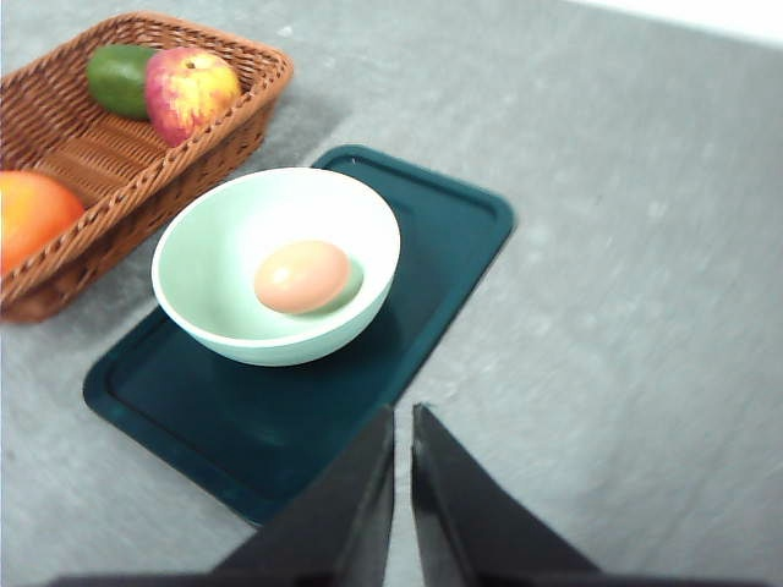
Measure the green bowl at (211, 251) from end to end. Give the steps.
Actual span ~ 13.1 cm
Endpoints: (152, 266), (395, 266)
Span in pixels = 395 - 152 = 243 px
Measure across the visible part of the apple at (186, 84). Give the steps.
Actual span ~ 6.8 cm
Endpoints: (148, 112), (222, 59)
Span in pixels = sqrt((222 - 148)**2 + (112 - 59)**2) = 91 px
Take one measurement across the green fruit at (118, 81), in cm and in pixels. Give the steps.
Actual span ~ 5.3 cm
Endpoints: (115, 111), (122, 45)
Span in pixels = sqrt((122 - 115)**2 + (111 - 45)**2) = 66 px
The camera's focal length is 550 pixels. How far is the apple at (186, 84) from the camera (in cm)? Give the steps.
Depth = focal length * actual span / span in pixels = 550 * 6.8 / 91 = 41.1 cm
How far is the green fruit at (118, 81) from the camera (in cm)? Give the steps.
Depth = focal length * actual span / span in pixels = 550 * 5.3 / 66 = 44.2 cm
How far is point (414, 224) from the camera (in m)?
0.397
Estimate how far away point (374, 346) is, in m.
0.333
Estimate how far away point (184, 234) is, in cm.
32.1
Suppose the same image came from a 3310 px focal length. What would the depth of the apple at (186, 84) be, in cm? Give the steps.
Depth = focal length * actual span / span in pixels = 3310 * 6.8 / 91 = 247.3 cm
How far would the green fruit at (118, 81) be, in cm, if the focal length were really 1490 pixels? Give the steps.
Depth = focal length * actual span / span in pixels = 1490 * 5.3 / 66 = 119.7 cm
